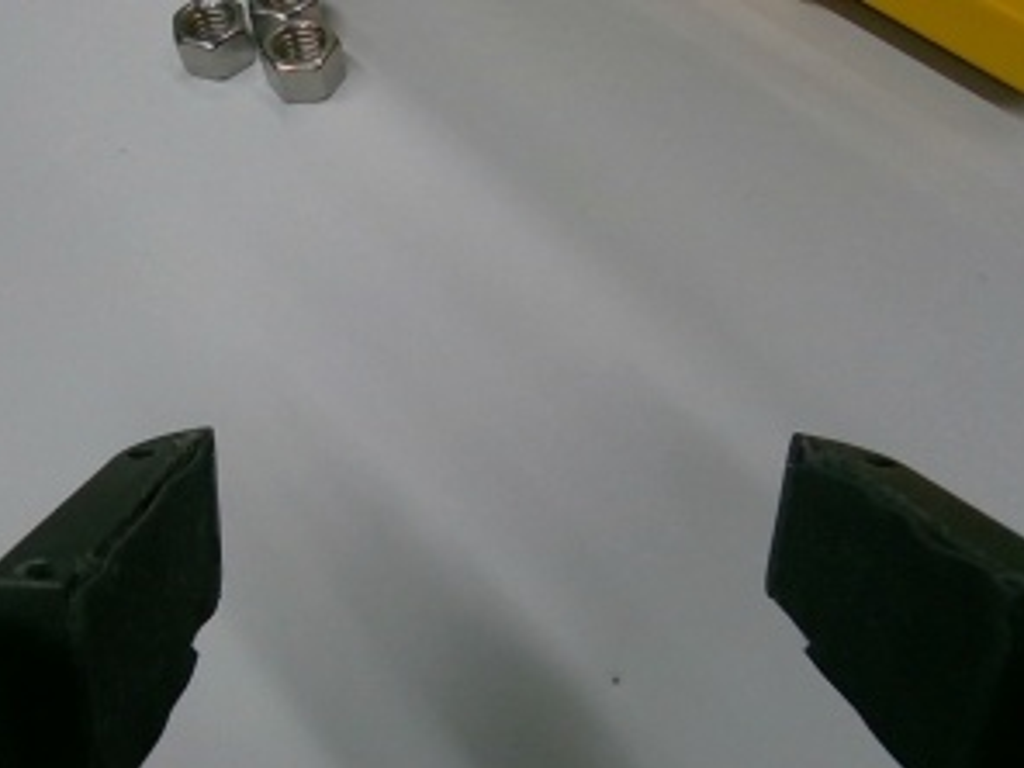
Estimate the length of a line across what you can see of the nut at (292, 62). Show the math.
True span ≈ 2.2 cm
Opposite edges: (264, 62), (344, 62)
Span in the image = 344 − 264 = 80 px
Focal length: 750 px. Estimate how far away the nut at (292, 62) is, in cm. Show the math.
Distance from the camera = focal length × true span / span in the image = 750 × 2.2 / 80 = 20.6 cm
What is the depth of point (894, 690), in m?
0.076
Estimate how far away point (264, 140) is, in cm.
20.6
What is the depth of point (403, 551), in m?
0.157
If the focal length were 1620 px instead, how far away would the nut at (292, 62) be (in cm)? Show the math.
Distance from the camera = focal length × true span / span in the image = 1620 × 2.2 / 80 = 44.6 cm
